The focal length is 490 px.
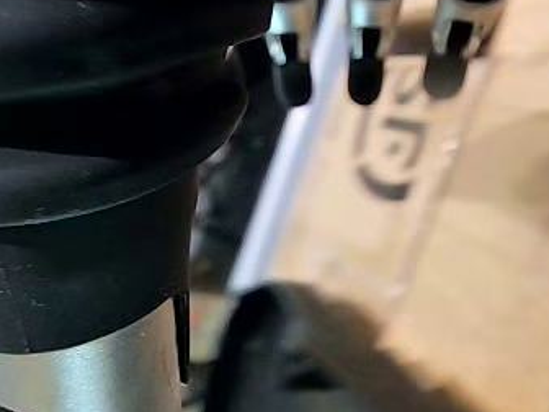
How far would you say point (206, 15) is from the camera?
0.185 feet

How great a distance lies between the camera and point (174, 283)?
9.0cm

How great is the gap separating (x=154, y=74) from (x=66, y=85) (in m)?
0.010

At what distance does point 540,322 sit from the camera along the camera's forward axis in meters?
0.152

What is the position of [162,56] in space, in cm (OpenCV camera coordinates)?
(-1.3, -1.7, 5.5)

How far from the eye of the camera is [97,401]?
0.294 feet

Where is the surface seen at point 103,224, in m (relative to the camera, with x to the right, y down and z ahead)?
(-0.025, 0.003, 0.074)

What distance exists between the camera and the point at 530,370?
153 mm

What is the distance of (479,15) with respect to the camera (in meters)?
0.124

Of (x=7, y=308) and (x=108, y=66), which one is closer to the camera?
(x=108, y=66)

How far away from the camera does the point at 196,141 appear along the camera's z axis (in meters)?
0.067

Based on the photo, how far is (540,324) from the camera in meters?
0.152

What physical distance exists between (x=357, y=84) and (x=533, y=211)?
0.073m

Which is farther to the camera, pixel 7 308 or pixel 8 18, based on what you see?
pixel 7 308

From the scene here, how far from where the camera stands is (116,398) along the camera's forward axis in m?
0.091

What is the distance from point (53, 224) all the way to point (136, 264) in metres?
0.015

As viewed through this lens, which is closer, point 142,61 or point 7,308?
point 142,61

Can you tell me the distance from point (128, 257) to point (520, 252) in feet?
0.446

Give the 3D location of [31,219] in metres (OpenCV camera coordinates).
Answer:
(-0.029, 0.001, 0.061)

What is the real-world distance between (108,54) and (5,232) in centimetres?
3.4
